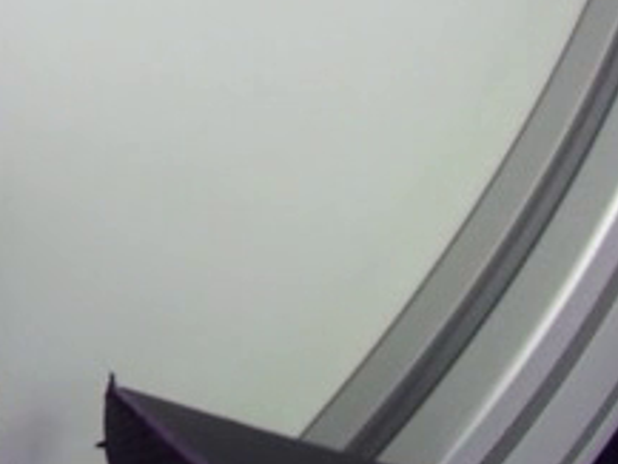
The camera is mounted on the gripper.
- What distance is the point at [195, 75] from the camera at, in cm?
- Approx. 11.9 cm
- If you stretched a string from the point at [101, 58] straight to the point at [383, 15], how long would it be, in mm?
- Approx. 63 mm
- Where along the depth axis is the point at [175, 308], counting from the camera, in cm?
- Approx. 13.2 cm
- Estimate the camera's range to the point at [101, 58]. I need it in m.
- Approx. 0.108 m
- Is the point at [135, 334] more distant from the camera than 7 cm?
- Yes
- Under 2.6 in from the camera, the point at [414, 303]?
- No
